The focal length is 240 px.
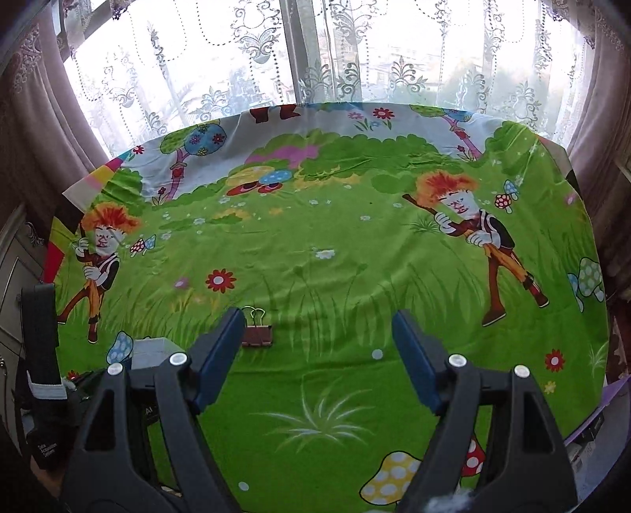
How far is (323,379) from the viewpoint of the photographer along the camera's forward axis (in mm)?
187

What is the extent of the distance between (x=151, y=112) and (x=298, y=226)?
54.6 cm

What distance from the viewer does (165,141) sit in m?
0.460

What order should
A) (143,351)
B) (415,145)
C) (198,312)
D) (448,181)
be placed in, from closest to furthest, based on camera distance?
(143,351) < (198,312) < (448,181) < (415,145)

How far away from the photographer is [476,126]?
0.380 meters

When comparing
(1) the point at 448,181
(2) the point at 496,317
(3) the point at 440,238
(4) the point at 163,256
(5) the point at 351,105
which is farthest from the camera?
(5) the point at 351,105

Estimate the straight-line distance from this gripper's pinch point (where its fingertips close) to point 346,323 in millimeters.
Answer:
99

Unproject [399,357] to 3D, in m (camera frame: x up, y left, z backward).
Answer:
(-0.099, -0.071, -0.191)

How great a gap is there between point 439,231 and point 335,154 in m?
0.227

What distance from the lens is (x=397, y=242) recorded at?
27.5 cm

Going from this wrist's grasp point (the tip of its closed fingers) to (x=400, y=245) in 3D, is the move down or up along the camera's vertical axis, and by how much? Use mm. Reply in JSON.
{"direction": "up", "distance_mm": 37}

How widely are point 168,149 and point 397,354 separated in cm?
58.5

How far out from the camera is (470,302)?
212 mm

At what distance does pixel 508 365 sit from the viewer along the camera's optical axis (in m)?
0.161

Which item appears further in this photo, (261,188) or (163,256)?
(261,188)

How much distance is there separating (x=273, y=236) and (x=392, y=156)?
24.8 centimetres

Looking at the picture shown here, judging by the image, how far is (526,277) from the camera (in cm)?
21.6

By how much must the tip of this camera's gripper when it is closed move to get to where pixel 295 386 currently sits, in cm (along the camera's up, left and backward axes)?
(-8.6, 2.2, -5.6)

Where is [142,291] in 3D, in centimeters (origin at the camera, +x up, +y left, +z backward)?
(-6.2, 24.1, -26.4)

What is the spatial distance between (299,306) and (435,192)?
25.5 centimetres

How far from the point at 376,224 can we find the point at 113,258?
0.432 metres

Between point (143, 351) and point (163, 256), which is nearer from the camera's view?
point (143, 351)

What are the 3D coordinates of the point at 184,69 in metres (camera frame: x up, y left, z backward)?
(0.420, 0.321, -0.396)

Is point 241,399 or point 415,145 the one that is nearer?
point 241,399

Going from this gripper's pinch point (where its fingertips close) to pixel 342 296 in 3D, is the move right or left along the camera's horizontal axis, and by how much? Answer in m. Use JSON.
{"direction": "right", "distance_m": 0.022}

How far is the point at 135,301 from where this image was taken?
25.4 centimetres

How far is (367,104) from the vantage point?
1.487 ft
